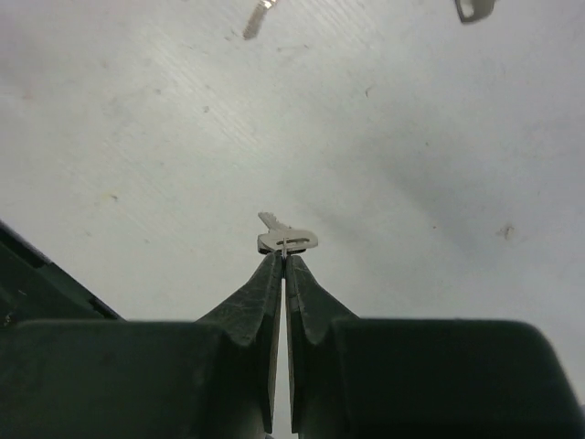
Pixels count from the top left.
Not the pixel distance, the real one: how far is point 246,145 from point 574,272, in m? Estimated: 0.266 metres.
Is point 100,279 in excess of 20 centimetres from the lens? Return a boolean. True
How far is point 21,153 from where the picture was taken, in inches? I'd say 12.0 inches.
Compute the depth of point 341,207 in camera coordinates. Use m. Depth: 0.279 metres.
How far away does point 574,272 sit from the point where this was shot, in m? It's 0.270 metres away.
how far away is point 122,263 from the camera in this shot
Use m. Somewhere near 0.336 metres.
